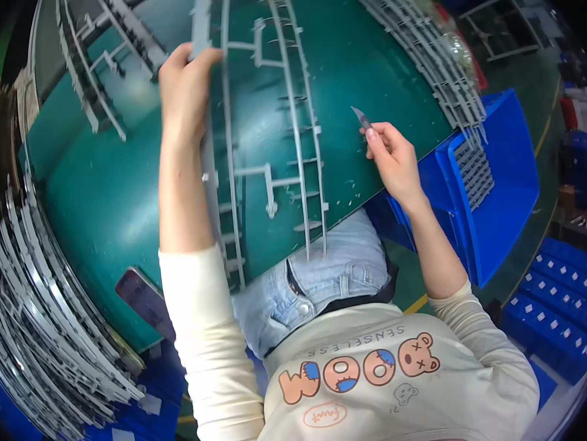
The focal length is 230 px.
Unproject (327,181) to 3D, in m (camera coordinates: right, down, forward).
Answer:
(0.052, -0.059, 0.339)

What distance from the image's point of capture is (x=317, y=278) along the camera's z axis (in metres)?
0.33

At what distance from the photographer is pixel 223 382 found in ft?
0.56

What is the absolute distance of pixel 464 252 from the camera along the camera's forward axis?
446mm

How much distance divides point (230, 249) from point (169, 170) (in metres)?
0.15

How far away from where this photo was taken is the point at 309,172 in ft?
1.08

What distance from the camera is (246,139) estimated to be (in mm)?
313

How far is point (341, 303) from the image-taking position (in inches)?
12.10

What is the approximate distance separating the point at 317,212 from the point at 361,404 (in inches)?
10.47

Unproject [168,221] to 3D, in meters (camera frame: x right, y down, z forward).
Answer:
(-0.118, 0.000, 0.190)

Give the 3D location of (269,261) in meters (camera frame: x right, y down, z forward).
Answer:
(-0.038, 0.064, 0.349)

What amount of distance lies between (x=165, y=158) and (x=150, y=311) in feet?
0.97

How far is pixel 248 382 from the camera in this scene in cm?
18.9

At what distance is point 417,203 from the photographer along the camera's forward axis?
0.26m

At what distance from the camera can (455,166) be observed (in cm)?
34.6

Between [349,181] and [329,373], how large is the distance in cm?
27.0

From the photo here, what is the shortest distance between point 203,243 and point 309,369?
16.2 cm
